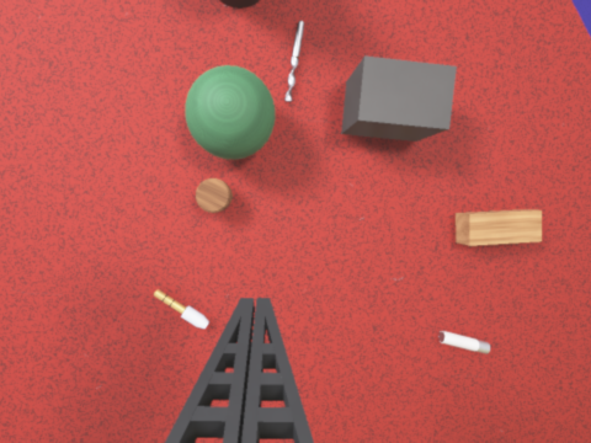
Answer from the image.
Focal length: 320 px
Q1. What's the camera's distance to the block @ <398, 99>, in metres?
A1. Close to 0.238 metres.

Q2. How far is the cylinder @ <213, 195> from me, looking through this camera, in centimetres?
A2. Close to 25.5 centimetres.

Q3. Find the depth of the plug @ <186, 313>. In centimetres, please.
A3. The depth is 27.1 centimetres.

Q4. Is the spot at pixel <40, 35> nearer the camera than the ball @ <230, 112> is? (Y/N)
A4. N

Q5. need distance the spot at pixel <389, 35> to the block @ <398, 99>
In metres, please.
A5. 0.086 metres

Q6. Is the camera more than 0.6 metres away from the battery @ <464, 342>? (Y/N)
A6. N

